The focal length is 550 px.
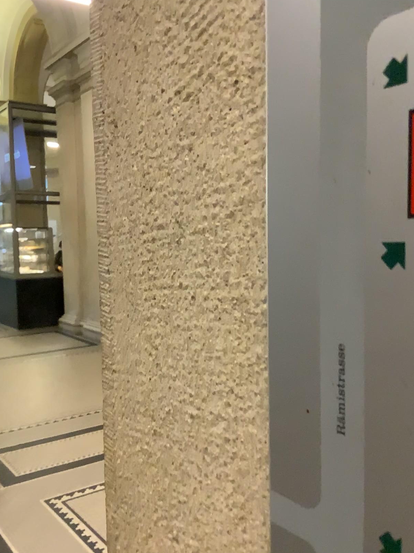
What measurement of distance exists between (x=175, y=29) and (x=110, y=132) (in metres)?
0.10

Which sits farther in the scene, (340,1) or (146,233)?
(146,233)

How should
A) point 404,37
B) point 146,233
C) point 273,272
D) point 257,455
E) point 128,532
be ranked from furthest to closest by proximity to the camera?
point 128,532
point 146,233
point 257,455
point 273,272
point 404,37

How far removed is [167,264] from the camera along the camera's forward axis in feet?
1.16

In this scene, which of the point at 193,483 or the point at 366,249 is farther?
the point at 193,483

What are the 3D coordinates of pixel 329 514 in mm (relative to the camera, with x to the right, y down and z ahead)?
(53, 103, 238)

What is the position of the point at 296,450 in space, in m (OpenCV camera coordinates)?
(0.04, 0.08, 0.25)

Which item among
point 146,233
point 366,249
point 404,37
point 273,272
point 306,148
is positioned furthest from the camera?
point 146,233

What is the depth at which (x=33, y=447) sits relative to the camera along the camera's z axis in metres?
4.20

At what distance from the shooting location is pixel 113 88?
396 millimetres

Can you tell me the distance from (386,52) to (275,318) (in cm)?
12

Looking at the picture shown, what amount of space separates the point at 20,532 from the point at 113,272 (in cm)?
316

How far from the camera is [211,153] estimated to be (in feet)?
1.02

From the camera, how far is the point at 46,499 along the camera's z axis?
3.44 m

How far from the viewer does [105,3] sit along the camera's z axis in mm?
400

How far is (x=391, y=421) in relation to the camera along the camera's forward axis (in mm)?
210

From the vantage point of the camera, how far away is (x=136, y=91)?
1.21 ft

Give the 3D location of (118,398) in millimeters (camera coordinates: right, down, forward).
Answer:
(-67, 92, 417)

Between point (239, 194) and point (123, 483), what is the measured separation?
0.85ft

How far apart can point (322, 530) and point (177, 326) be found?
151 millimetres

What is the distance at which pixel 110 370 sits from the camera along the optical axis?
0.42 meters

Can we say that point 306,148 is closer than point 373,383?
No

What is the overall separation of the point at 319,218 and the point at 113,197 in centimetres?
21
